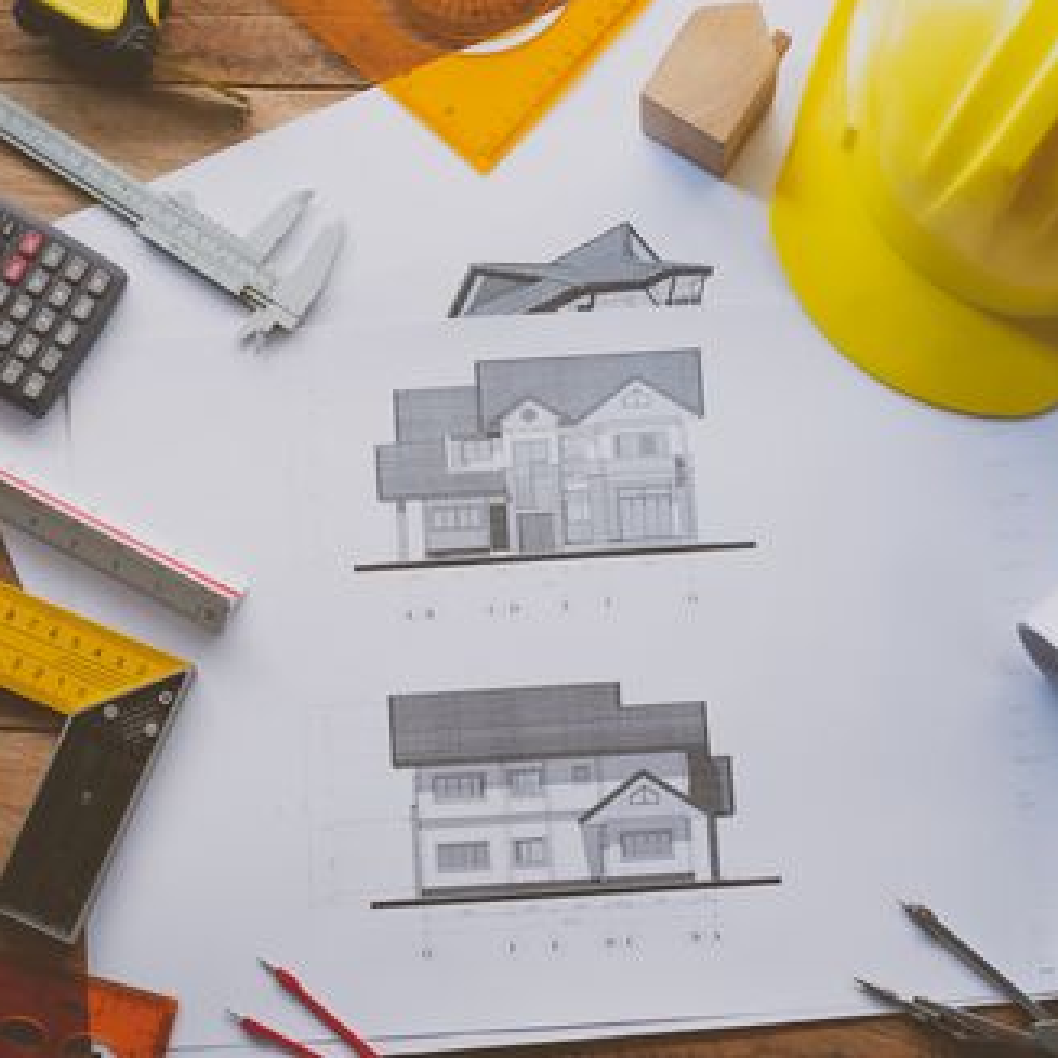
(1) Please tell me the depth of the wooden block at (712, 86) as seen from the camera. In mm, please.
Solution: approx. 946 millimeters
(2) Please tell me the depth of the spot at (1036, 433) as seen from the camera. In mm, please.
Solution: approx. 958 millimeters
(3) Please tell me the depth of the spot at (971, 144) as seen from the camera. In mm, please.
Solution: approx. 873 millimeters
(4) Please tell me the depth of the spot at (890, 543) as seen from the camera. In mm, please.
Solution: approx. 957 millimeters
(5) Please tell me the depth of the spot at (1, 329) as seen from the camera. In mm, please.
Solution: approx. 950 millimeters
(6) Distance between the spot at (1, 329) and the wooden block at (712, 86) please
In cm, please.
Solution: approx. 31.6 centimeters
